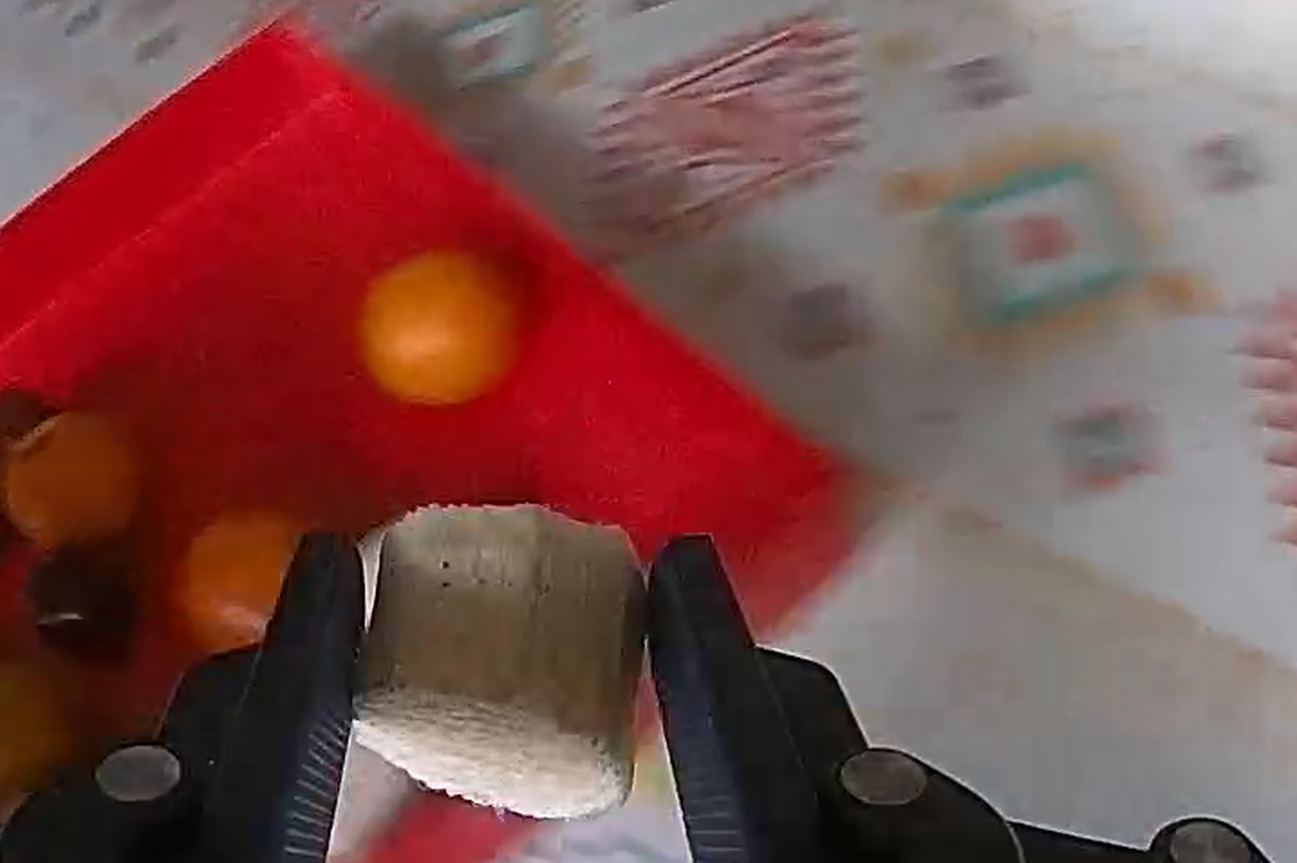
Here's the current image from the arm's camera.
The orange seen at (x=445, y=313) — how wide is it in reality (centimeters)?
3.5
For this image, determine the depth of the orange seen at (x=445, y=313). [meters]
0.240
